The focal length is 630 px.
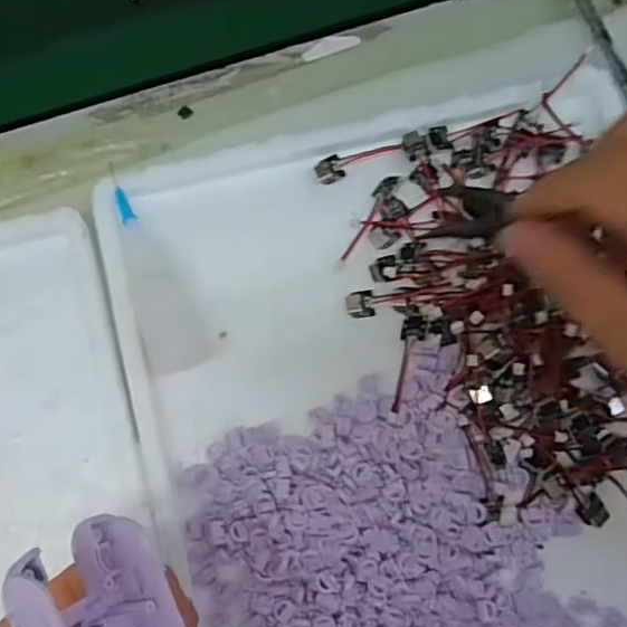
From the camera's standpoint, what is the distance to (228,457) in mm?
280

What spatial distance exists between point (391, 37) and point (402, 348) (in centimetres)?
16.9

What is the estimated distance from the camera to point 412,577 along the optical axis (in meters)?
0.269

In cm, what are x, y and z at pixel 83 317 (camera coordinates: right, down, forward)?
(-11.1, 0.4, 29.1)

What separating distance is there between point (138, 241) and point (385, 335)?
124mm

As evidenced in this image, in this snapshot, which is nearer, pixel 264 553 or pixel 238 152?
pixel 264 553

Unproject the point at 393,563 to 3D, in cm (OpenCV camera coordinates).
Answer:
(3.4, 11.2, 27.1)

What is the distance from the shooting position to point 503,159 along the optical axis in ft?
1.076

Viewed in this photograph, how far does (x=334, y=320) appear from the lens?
306 mm

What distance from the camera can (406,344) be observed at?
0.999ft

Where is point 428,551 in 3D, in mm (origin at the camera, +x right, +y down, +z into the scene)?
(48, 105, 270)

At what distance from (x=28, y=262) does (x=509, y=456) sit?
0.797 feet

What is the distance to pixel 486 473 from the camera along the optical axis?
28.6cm

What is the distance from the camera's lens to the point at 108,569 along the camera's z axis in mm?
191

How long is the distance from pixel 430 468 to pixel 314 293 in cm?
9.7

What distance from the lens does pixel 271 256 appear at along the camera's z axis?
0.310 m

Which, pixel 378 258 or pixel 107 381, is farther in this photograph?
pixel 378 258

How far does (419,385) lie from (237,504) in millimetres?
100

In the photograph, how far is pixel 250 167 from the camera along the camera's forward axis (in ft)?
1.040

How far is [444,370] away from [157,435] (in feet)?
0.445
